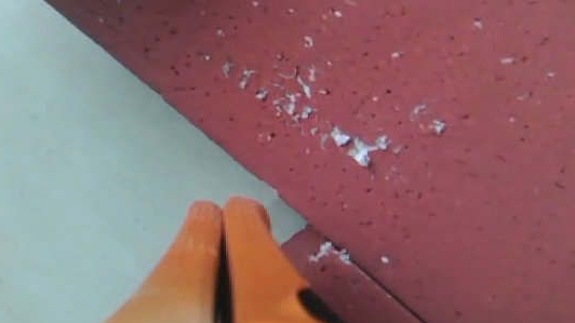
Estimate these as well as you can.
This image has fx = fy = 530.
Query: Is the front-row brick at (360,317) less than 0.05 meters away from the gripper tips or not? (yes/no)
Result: no
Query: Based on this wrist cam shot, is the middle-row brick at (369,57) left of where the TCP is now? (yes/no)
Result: no
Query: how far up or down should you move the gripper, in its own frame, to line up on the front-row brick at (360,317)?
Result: down: 0.047 meters
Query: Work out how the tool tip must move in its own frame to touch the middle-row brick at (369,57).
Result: right: 0.044 meters / up: 0.027 meters / forward: 0.054 meters
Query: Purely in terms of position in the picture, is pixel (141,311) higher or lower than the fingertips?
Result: lower
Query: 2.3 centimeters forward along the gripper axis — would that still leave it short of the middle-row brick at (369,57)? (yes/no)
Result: yes
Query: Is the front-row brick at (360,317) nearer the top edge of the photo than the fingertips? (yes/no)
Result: no
